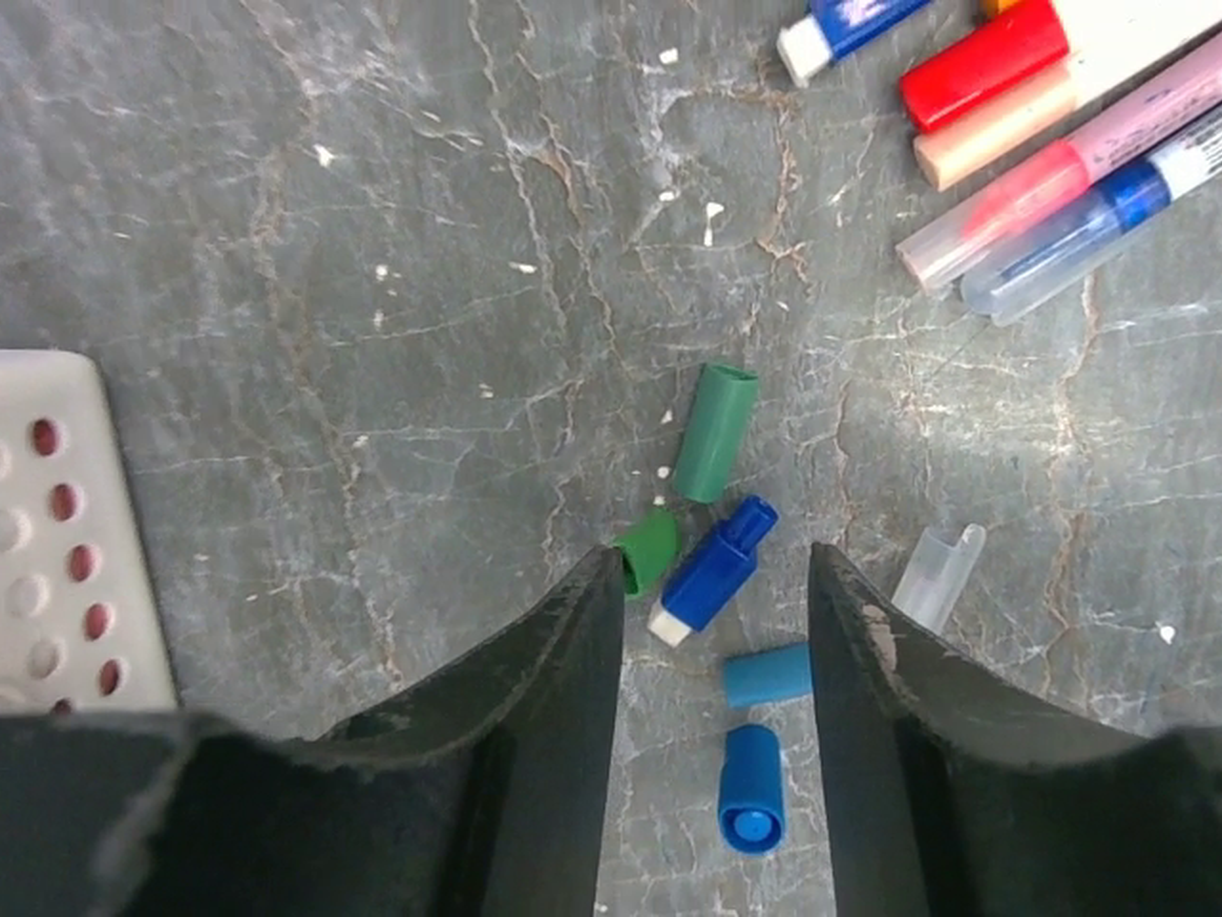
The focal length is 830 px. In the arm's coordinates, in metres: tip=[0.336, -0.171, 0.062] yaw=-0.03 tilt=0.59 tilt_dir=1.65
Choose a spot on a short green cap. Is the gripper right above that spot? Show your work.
Short green cap: pixel (648, 551)
Spot straight below the gripper: (728, 488)
Error right in the picture ≈ -0.019 m
Error up in the picture ≈ -0.016 m
Picture right, in the arm's axes = (cos(yaw), sin(yaw)) = (cos(-0.03), sin(-0.03)) = (1.000, -0.030)
Picture up, in the arm's axes = (-sin(yaw), cos(yaw)) = (0.030, 1.000)
Move = error right × picture right + error up × picture up = -0.019 × (1.000, -0.030) + (-0.016) × (0.030, 1.000) = (-0.019, -0.015) m
New position = tip + move = (0.336, -0.171) + (-0.019, -0.015) = (0.317, -0.186) m
Distance to move = √((-0.019)² + (-0.015)²) = 0.024 m
Lined up (within 0.02 m)? 0.024 ≥ 0.02, so no
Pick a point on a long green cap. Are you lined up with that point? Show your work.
Long green cap: pixel (716, 432)
Spot straight below the gripper: (728, 488)
Error right in the picture ≈ -0.002 m
Error up in the picture ≈ 0.013 m
Picture right, in the arm's axes = (cos(yaw), sin(yaw)) = (cos(-0.03), sin(-0.03)) = (1.000, -0.030)
Picture up, in the arm's axes = (-sin(yaw), cos(yaw)) = (0.030, 1.000)
Move = error right × picture right + error up × picture up = -0.002 × (1.000, -0.030) + 0.013 × (0.030, 1.000) = (-0.002, 0.013) m
New position = tip + move = (0.336, -0.171) + (-0.002, 0.013) = (0.334, -0.158) m
Distance to move = √((-0.002)² + 0.013²) = 0.013 m
Lined up (within 0.02 m)? 0.013 < 0.02, so yes
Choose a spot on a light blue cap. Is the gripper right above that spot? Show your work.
Light blue cap: pixel (766, 675)
Spot straight below the gripper: (728, 488)
Error right in the picture ≈ 0.009 m
Error up in the picture ≈ -0.049 m
Picture right, in the arm's axes = (cos(yaw), sin(yaw)) = (cos(-0.03), sin(-0.03)) = (1.000, -0.030)
Picture up, in the arm's axes = (-sin(yaw), cos(yaw)) = (0.030, 1.000)
Move = error right × picture right + error up × picture up = 0.009 × (1.000, -0.030) + (-0.049) × (0.030, 1.000) = (0.008, -0.049) m
New position = tip + move = (0.336, -0.171) + (0.008, -0.049) = (0.344, -0.220) m
Distance to move = √(0.008² + (-0.049)²) = 0.050 m
Lined up (within 0.02 m)? 0.050 ≥ 0.02, so no
